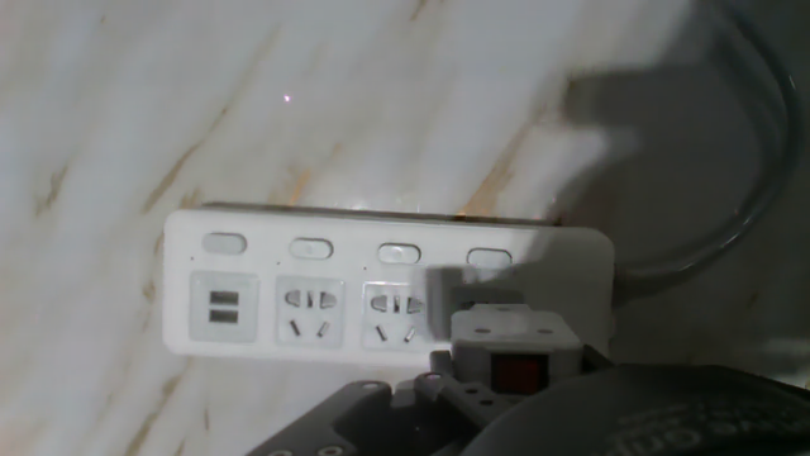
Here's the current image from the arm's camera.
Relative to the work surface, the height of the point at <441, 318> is 3.3 cm.
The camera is 30.2 cm above the work surface.
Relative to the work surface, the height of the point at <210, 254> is 3.3 cm.
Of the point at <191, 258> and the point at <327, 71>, the point at <191, 258> is higher.
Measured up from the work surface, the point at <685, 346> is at 0.0 cm.
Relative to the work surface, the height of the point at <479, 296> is 3.3 cm.
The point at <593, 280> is 3.0 cm above the work surface.
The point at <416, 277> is 3.3 cm above the work surface.
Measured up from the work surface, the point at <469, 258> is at 3.2 cm.
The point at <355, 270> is 3.2 cm above the work surface.
